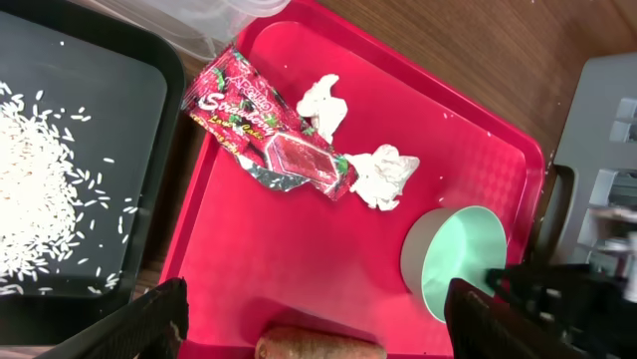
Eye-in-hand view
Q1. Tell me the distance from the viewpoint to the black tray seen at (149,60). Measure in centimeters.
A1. 21.1 centimeters.

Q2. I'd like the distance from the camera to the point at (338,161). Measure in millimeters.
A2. 242 millimeters.

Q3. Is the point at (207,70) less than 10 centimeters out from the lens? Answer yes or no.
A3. No.

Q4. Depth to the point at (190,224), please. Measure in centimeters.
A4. 23.5 centimeters.

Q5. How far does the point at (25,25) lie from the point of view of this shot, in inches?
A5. 7.4 inches.

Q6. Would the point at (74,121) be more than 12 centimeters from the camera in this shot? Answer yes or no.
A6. Yes.

